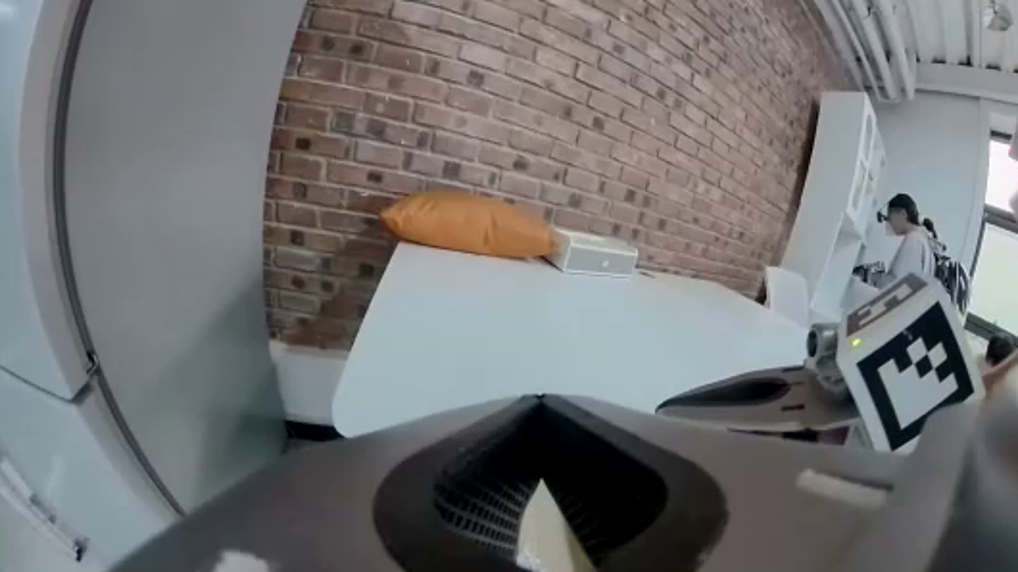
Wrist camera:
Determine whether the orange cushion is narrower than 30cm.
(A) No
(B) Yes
B
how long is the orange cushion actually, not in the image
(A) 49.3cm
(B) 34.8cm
B
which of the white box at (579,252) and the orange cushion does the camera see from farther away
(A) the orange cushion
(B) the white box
B
